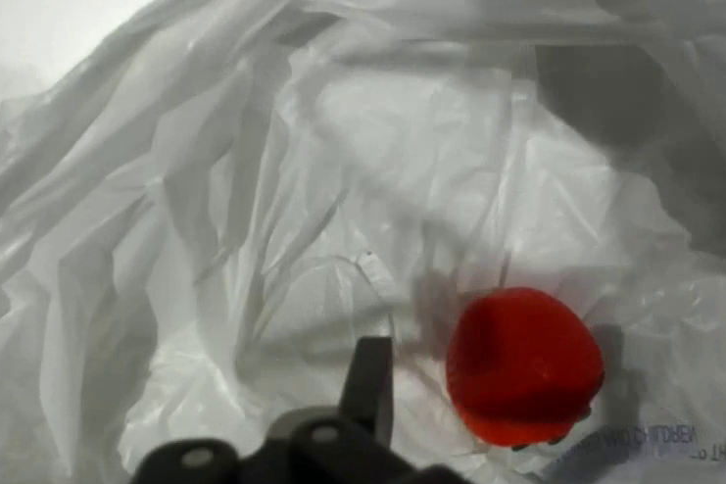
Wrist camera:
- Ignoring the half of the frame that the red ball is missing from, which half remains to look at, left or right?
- Right
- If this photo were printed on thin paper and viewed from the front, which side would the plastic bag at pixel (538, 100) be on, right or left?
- Right
